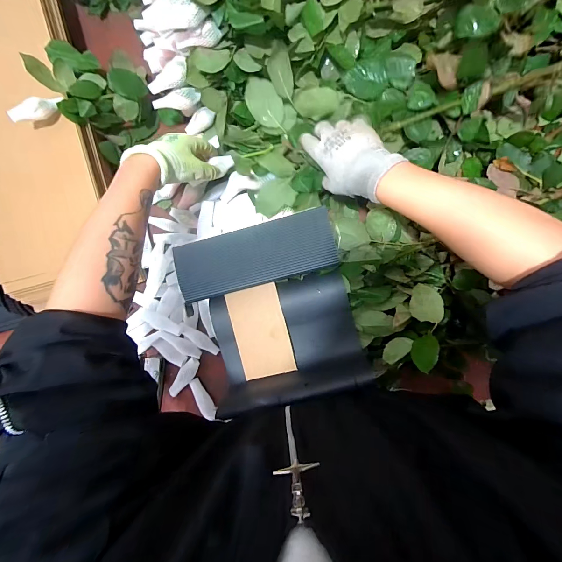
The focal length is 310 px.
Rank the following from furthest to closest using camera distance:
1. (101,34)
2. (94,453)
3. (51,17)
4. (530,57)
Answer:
(101,34), (51,17), (530,57), (94,453)

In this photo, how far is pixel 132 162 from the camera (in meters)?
0.37

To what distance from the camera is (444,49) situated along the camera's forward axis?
43.8cm

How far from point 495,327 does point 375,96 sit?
1.238 feet

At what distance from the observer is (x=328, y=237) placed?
1.277 feet

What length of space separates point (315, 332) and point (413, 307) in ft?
0.47

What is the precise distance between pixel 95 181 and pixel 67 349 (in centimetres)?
38.9

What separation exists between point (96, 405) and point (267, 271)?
242 mm

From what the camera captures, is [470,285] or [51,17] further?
[51,17]

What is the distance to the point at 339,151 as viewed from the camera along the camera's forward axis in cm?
39.8

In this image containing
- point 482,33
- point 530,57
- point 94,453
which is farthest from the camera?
point 530,57

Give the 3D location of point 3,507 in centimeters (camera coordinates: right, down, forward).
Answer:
(-16.4, 13.4, 18.1)

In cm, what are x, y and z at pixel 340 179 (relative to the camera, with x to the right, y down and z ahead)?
(7.8, -13.3, 39.9)

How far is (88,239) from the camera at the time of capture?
0.33 meters

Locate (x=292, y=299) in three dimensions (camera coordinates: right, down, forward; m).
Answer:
(0.018, 0.029, 0.461)

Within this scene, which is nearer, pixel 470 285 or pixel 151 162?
pixel 151 162

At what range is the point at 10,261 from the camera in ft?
1.82

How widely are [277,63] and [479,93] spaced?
0.29 meters

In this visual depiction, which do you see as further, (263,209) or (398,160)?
(263,209)

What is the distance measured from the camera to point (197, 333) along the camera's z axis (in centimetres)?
57.3

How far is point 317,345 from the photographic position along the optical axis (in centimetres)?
45.8

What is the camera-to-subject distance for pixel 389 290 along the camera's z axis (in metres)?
0.45

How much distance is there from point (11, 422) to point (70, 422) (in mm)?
34
